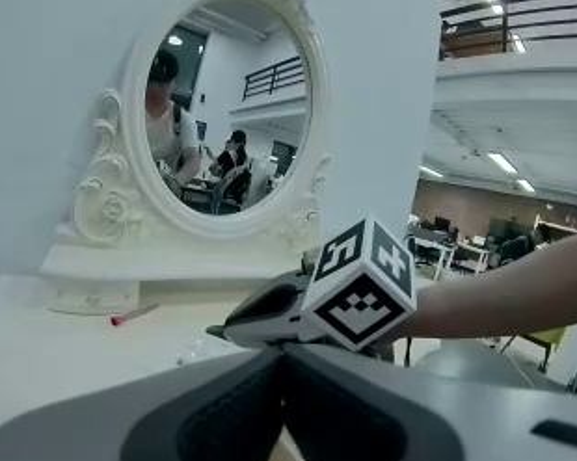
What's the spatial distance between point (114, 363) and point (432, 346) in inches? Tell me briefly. The direct distance between point (114, 363) and point (432, 346) works out to 27.3 inches.
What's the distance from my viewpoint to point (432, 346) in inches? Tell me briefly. Along the camera's viewing axis, point (432, 346) is 25.8 inches out.
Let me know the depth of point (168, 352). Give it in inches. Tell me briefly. Point (168, 352) sits 17.2 inches from the camera.
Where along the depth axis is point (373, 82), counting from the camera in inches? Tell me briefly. Looking through the camera, point (373, 82) is about 34.8 inches away.
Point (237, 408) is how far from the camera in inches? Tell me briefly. The distance between the lens and point (237, 408) is 3.1 inches.
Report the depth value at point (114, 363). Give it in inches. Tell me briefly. Looking through the camera, point (114, 363) is about 14.5 inches away.
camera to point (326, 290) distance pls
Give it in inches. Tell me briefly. The camera is separated from point (326, 290) by 8.1 inches.
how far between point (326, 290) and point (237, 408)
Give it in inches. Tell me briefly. As the crow flies, point (326, 290) to point (237, 408) is 5.3 inches.
